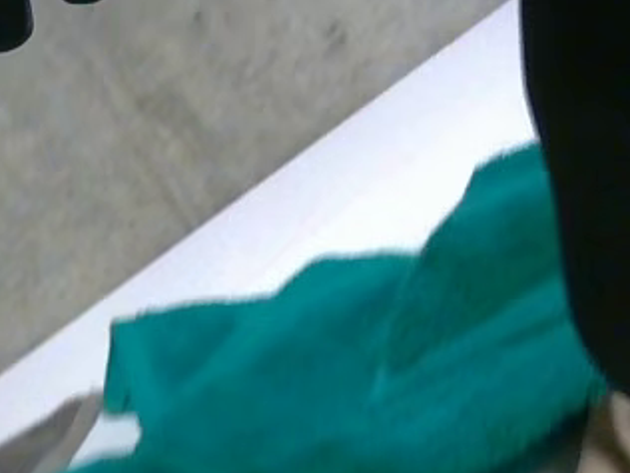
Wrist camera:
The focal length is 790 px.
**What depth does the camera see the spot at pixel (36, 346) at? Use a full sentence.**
Relative to the camera, the spot at pixel (36, 346) sits at a depth of 62 centimetres.

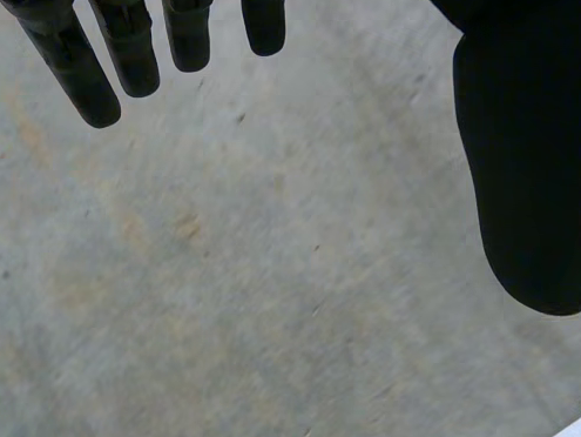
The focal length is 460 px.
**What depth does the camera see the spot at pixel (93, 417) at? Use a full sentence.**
Relative to the camera, the spot at pixel (93, 417) sits at a depth of 48 centimetres.

